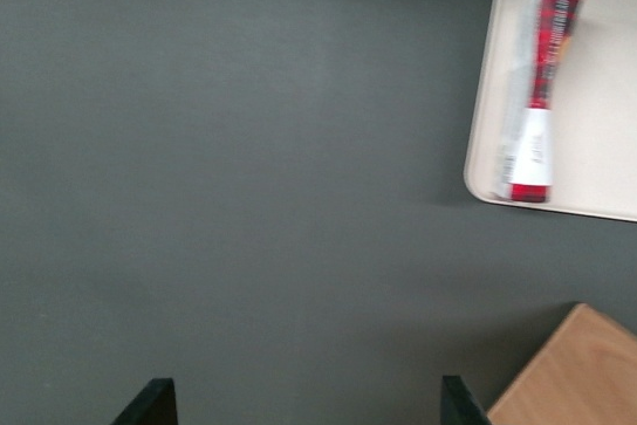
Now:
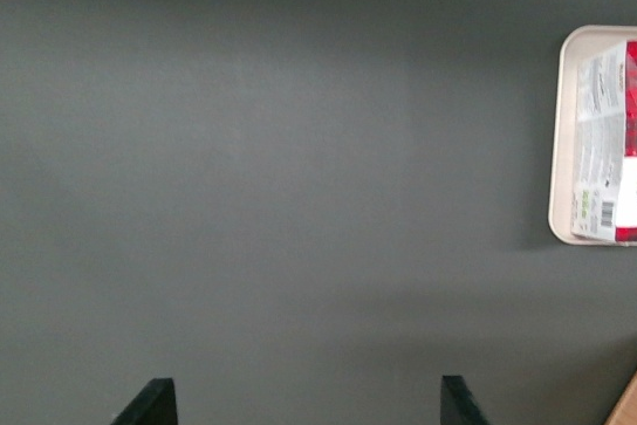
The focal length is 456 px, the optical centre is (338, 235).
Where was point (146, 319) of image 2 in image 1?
[70, 232]
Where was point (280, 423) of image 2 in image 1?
[186, 346]
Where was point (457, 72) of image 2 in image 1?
[384, 7]
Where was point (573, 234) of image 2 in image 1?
[491, 193]
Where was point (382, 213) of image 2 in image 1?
[295, 151]
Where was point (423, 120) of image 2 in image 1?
[344, 56]
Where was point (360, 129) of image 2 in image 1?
[278, 61]
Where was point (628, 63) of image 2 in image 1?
[543, 2]
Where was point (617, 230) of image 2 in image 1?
[513, 187]
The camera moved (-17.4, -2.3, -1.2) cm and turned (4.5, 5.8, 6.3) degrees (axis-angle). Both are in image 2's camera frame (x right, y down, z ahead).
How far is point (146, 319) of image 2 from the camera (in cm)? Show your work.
Match in image 1: (70, 232)
Lens distortion: small
Without the rotation = (70, 232) rotated by (-4.5, -5.8, -6.3) degrees = (6, 303)
Shift in x = 6 − 146 = -140 px
Pixels from centre = 6 − 338 = -332 px
Depth = (focal length × move right − pixels from centre × move ahead) / shift = (456 × (-17.4) − (-332) × (-1.2)) / (-140) = (-7934.4 − 398.4) / (-140) = -8332.8 / (-140) = 59.5 cm
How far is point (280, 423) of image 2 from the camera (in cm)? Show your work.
Match in image 1: (186, 346)
Lens distortion: small
Without the rotation = (186, 346) rotated by (-4.5, -5.8, -6.3) degrees = (145, 410)
Shift in x = 145 − 280 = -135 px
Pixels from centre = 145 − 338 = -193 px
Depth = (focal length × move right − pixels from centre × move ahead) / shift = (456 × (-17.4) − (-193) × (-1.2)) / (-135) = (-7934.4 − 231.6) / (-135) = -8166 / (-135) = 60.5 cm
